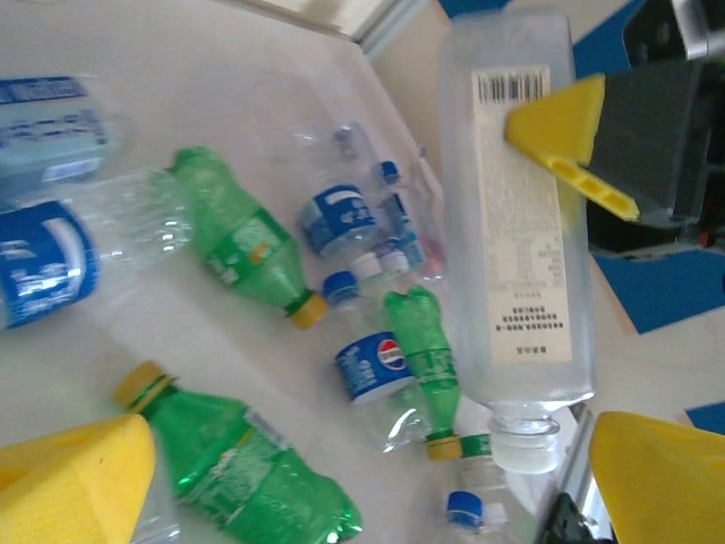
- Which horizontal direction in the frame leads the green bottle at pixel (235, 470) to the barcode label at pixel (517, 85)?
= right
- Taking the green bottle at pixel (235, 470) as the starting point, is the barcode label at pixel (517, 85) up or down in the frame?
= up
